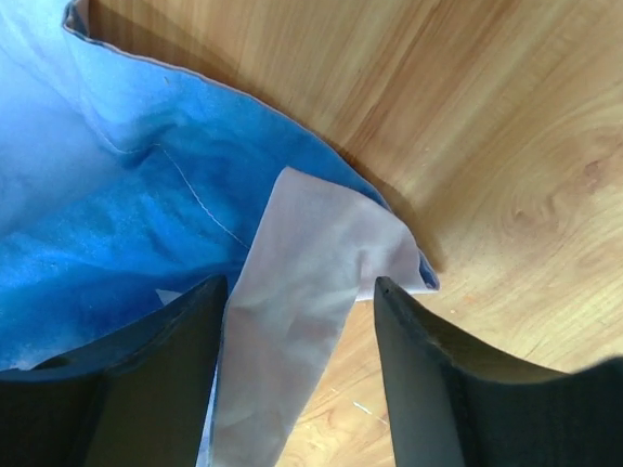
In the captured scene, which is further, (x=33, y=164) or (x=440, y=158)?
(x=33, y=164)

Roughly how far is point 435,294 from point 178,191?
0.329 ft

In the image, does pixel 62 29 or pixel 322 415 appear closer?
pixel 62 29

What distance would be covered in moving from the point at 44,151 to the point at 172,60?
7.6cm

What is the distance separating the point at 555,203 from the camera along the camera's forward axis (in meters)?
0.11

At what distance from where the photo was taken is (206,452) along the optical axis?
15.2cm

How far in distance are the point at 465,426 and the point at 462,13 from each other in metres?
0.09

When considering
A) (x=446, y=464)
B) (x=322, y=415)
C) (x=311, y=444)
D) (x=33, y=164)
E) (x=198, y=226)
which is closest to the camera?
(x=446, y=464)

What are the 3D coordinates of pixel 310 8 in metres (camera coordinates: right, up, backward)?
(0.000, 0.059, -0.109)

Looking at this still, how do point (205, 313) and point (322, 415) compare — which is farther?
point (322, 415)

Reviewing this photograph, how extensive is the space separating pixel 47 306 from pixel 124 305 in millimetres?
28

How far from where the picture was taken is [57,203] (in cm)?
16.8

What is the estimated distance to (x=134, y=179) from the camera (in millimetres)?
151

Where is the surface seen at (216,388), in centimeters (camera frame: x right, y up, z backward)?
(-3.3, -5.3, -14.5)

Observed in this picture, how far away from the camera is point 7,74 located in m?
0.17

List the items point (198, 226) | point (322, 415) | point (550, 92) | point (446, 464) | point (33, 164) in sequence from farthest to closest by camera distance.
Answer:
point (322, 415)
point (33, 164)
point (198, 226)
point (550, 92)
point (446, 464)

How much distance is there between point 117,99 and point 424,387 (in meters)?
0.13

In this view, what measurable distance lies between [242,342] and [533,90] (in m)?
0.11

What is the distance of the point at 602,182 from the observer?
10.4 cm

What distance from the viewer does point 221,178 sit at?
14.5 centimetres

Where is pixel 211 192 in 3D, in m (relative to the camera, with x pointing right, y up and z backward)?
(-0.034, 0.014, -0.146)

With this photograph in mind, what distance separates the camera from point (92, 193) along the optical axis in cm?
15.3

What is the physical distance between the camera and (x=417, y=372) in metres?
0.09
